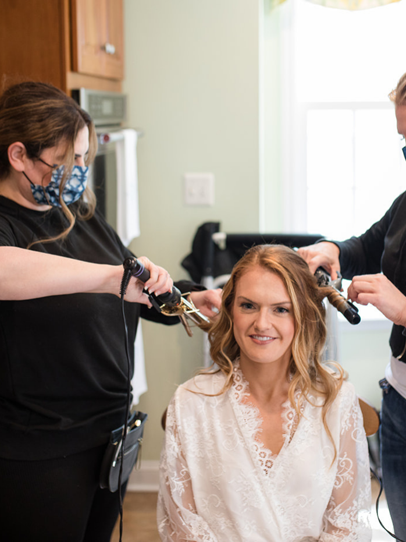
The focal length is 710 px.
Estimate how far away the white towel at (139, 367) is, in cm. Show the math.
Edge pixels: (139, 319), (143, 394)
Physical span ≈ 27.6 cm
Span in the image = √((143 - 139)² + (394 - 319)²) = 75 px
Distance = focal length × physical span / span in the image = 710 × 27.6 / 75 = 261.3 cm
